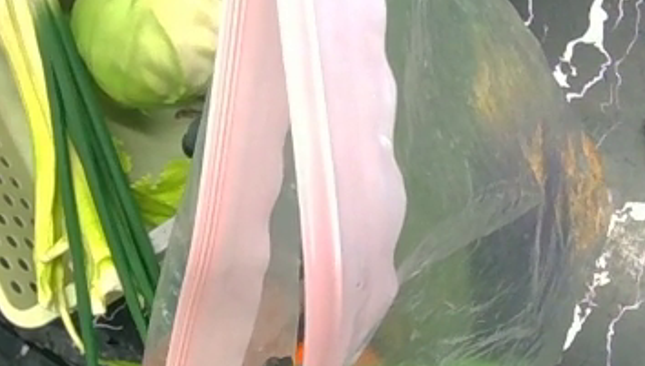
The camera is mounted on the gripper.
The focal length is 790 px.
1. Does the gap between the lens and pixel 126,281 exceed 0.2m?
Yes.
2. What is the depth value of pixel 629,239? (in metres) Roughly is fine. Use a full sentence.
By my estimate, pixel 629,239 is 0.41m from the camera.
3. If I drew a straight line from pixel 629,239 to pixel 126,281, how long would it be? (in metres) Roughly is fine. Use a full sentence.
The segment joining pixel 629,239 and pixel 126,281 has a length of 0.25m.
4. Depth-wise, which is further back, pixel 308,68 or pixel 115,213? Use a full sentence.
In terms of distance to the camera, between pixel 308,68 and pixel 115,213 the larger belongs to pixel 115,213.
